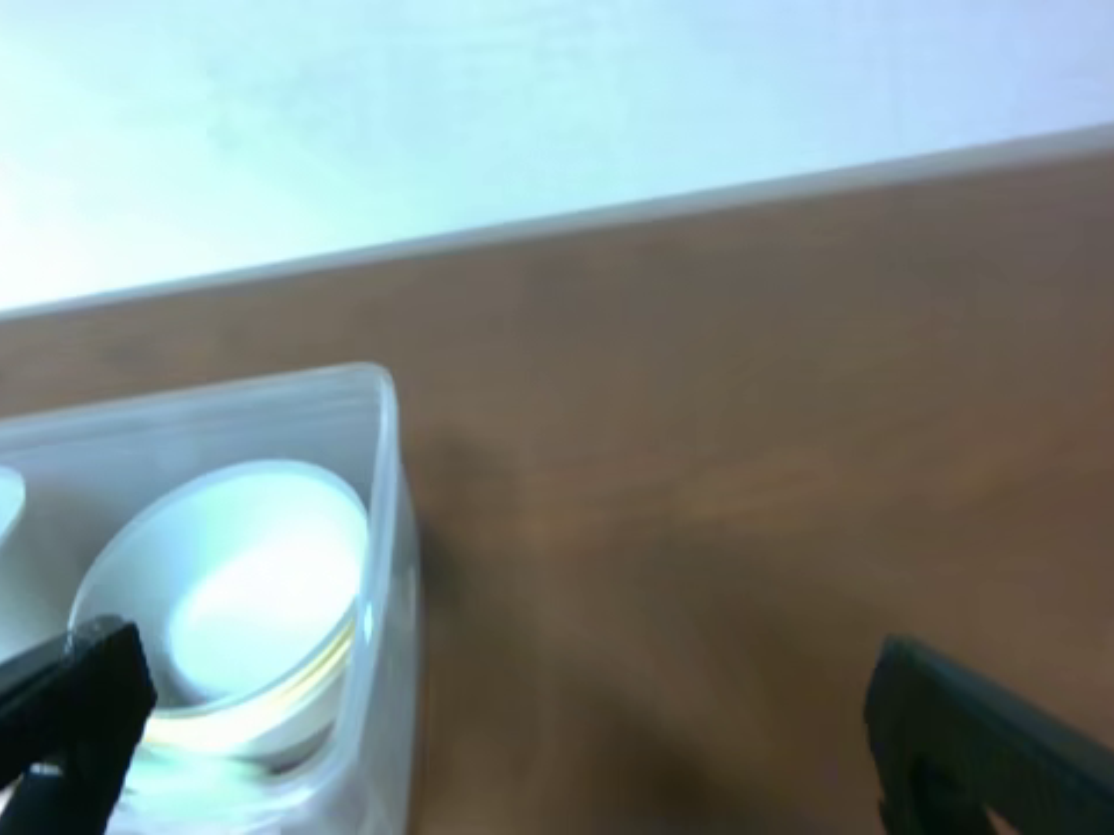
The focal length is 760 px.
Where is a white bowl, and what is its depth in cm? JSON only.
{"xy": [228, 569], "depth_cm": 33.3}
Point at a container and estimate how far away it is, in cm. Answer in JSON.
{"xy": [103, 455], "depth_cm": 34.0}
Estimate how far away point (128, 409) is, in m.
0.329
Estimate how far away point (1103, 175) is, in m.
0.535
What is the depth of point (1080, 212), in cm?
50.4
